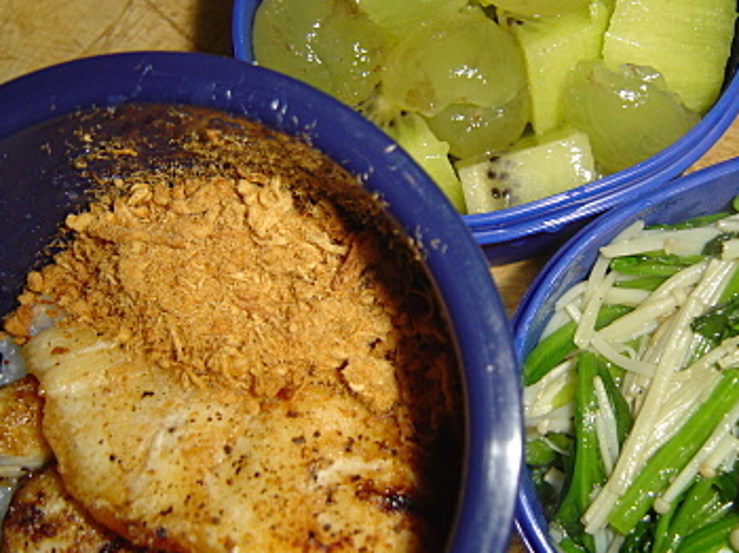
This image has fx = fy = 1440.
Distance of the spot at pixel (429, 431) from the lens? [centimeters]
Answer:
roughly 20.5 cm
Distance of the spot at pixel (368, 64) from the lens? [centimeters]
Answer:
roughly 25.4 cm
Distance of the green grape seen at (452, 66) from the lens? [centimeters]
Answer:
roughly 24.5 cm
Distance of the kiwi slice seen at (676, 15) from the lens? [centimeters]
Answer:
roughly 25.5 cm
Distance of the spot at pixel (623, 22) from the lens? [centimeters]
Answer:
roughly 25.4 cm
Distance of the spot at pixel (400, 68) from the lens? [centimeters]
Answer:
roughly 25.0 cm
